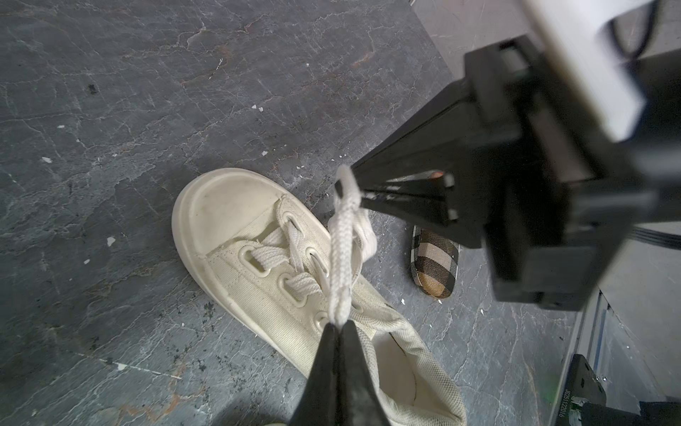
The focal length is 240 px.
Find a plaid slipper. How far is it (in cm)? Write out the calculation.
Location: (435, 262)
Opposite edges: (409, 260), (457, 266)
Size in pixels = √((457 - 409)² + (266 - 260)²) = 48 px
Real size ≈ 5.7 cm
Distance from the camera = focal length · real size / size in pixels = 240 · 5.7 / 48 = 28.5 cm
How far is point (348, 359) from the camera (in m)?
0.071
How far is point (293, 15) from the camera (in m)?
0.344
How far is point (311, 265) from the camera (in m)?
0.185
